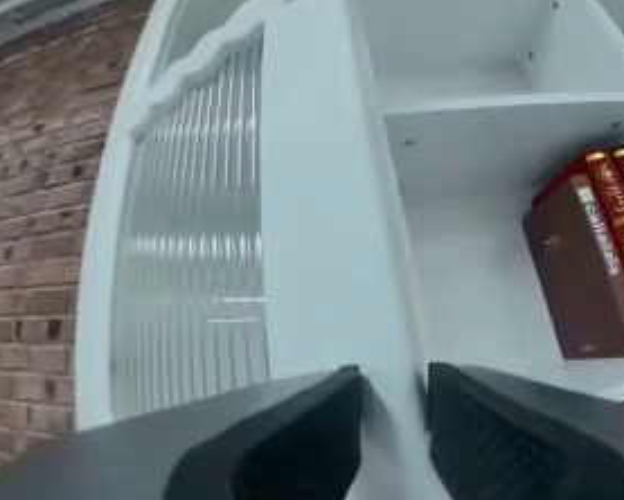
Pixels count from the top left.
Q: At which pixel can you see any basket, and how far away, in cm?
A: The camera can't see the basket from here.
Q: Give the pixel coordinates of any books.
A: x=616, y=251
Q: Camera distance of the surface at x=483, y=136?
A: approximately 35.8 cm
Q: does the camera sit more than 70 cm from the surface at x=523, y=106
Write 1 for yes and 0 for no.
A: 0
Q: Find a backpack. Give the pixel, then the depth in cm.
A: This image doesn't seem to have a backpack in it.
